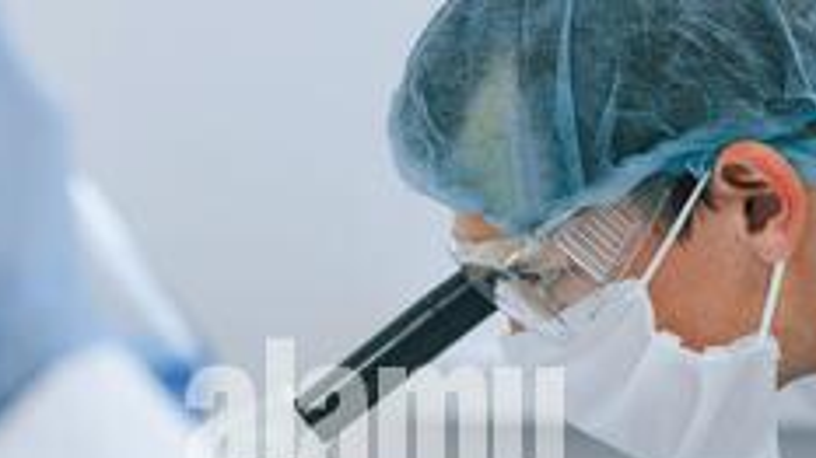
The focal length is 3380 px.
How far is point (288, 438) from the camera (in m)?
1.535
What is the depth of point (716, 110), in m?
1.573
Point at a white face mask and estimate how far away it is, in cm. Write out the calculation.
Pixel: (667, 379)
Edge pixels: (513, 337), (779, 431)
Apparent size = sqrt((779 - 513)**2 + (431 - 337)**2) = 282 px
Actual size ~ 14.2 cm
Depth = focal length * actual size / apparent size = 3380 * 14.2 / 282 = 170.2 cm
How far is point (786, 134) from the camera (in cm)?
159.0
